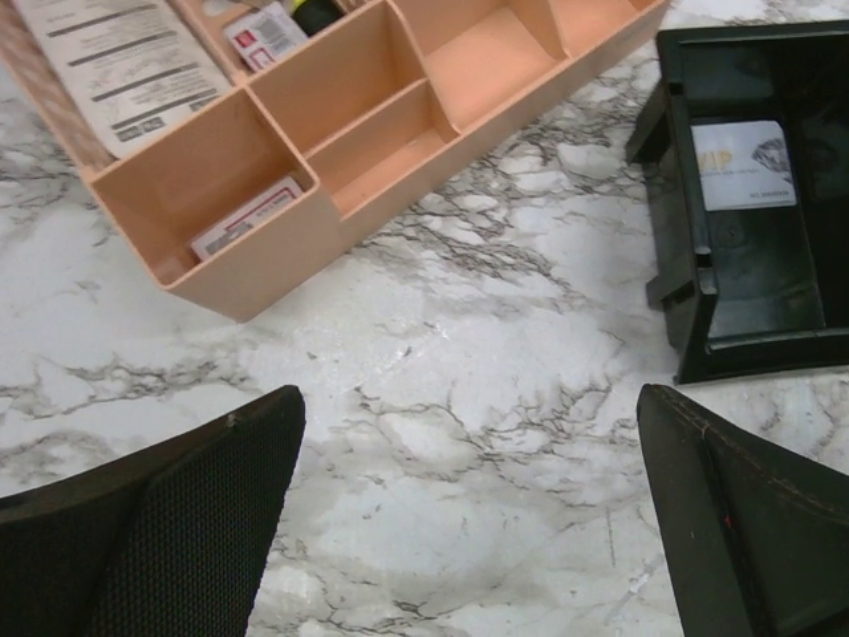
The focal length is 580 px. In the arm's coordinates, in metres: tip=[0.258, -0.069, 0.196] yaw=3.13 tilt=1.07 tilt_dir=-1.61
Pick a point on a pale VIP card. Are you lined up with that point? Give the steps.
Pale VIP card: at (740, 146)
Where the gripper would land if it went straight down: (468, 420)
Error right in the picture ~ 0.171 m
Error up in the picture ~ 0.170 m
Picture right, in the arm's axes = (cos(yaw), sin(yaw)) = (cos(3.13), sin(3.13)) = (-1.000, 0.012)
Picture up, in the arm's axes = (-sin(yaw), cos(yaw)) = (-0.012, -1.000)
Move = error right * picture right + error up * picture up = 0.171 * (-1.000, 0.012) + 0.170 * (-0.012, -1.000) = (-0.173, -0.168) m
Goal = tip + move = (0.258, -0.069) + (-0.173, -0.168) = (0.085, -0.237) m
Distance to move = sqrt((-0.173)**2 + (-0.168)**2) = 0.241 m
Lined up (within 0.02 m)? 0.241 >= 0.02, so no
